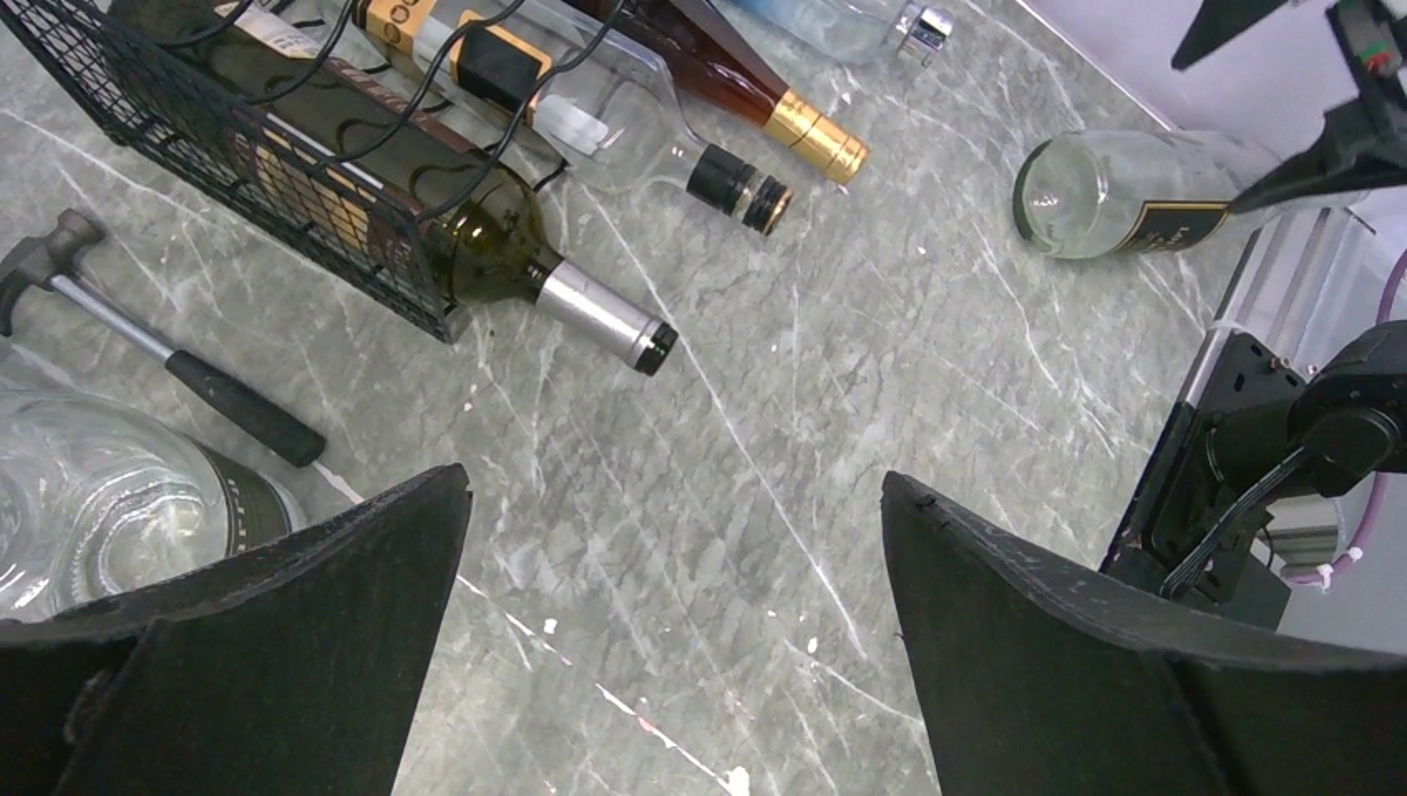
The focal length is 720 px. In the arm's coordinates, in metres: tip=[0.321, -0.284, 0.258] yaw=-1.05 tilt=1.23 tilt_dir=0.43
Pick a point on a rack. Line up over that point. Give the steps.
Rack: at (158, 106)
Where the gripper would land: (578, 583)
Gap right in the image ≈ -0.211 m
Gap up in the image ≈ 0.202 m
Image right, in the arm's axes = (cos(yaw), sin(yaw)) = (cos(-1.05), sin(-1.05)) = (0.498, -0.867)
Image up, in the arm's axes = (-sin(yaw), cos(yaw)) = (0.867, 0.498)
Move = gap right × image right + gap up × image up = -0.211 × (0.498, -0.867) + 0.202 × (0.867, 0.498) = (0.070, 0.284) m
Goal = tip + move = (0.321, -0.284) + (0.070, 0.284) = (0.391, 0.000) m
Distance to move = √(0.070² + 0.284²) = 0.292 m
Already lined up (within 0.02 m)? 0.292 ≥ 0.02, so no
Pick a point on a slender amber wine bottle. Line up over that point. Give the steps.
Slender amber wine bottle: at (495, 264)
Where the gripper would land: (578, 583)
Gap right in the image ≈ -0.053 m
Gap up in the image ≈ 0.140 m
Image right, in the arm's axes = (cos(yaw), sin(yaw)) = (cos(-1.05), sin(-1.05)) = (0.498, -0.867)
Image up, in the arm's axes = (-sin(yaw), cos(yaw)) = (0.867, 0.498)
Move = gap right × image right + gap up × image up = -0.053 × (0.498, -0.867) + 0.140 × (0.867, 0.498) = (0.095, 0.116) m
Goal = tip + move = (0.321, -0.284) + (0.095, 0.116) = (0.416, -0.168) m
Distance to move = √(0.095² + 0.116²) = 0.150 m
Already lined up (within 0.02 m)? 0.150 ≥ 0.02, so no
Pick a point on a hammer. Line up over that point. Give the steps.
Hammer: at (37, 266)
Where the gripper would land: (578, 583)
Gap right in the image ≈ -0.262 m
Gap up in the image ≈ 0.134 m
Image right, in the arm's axes = (cos(yaw), sin(yaw)) = (cos(-1.05), sin(-1.05)) = (0.498, -0.867)
Image up, in the arm's axes = (-sin(yaw), cos(yaw)) = (0.867, 0.498)
Move = gap right × image right + gap up × image up = -0.262 × (0.498, -0.867) + 0.134 × (0.867, 0.498) = (-0.014, 0.294) m
Goal = tip + move = (0.321, -0.284) + (-0.014, 0.294) = (0.307, 0.010) m
Distance to move = √((-0.014)² + 0.294²) = 0.294 m
Already lined up (within 0.02 m)? 0.294 ≥ 0.02, so no
